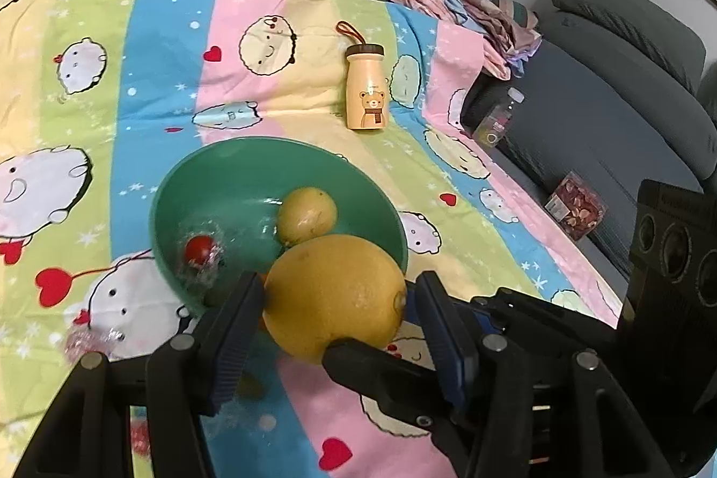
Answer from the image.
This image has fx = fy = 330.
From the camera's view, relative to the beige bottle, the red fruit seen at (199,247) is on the left.
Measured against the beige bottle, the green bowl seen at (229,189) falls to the left in the image.
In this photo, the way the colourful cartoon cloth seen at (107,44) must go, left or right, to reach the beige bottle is right.
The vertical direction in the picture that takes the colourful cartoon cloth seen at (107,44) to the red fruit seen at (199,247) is down.
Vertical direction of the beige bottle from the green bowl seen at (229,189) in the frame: up
